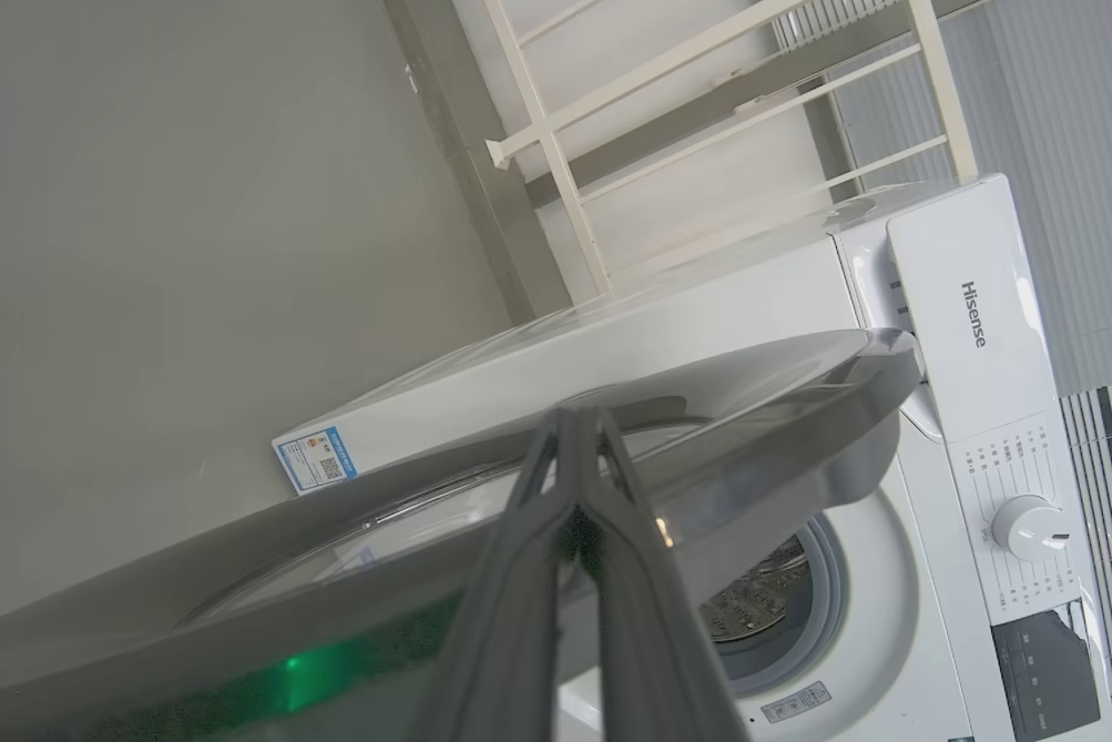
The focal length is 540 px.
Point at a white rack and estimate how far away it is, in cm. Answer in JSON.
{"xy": [690, 53], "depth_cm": 109.5}
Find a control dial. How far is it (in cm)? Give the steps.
Location: (1020, 525)
Endpoints: (999, 507), (1063, 548)
Apparent span = √((1063 - 999)² + (548 - 507)²) = 76 px
True span ≈ 6.2 cm
Depth = focal length · true span / apparent span = 540 · 6.2 / 76 = 44.1 cm
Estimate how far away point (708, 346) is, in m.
0.468
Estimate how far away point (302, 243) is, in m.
0.856
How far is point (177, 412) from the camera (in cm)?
61.8
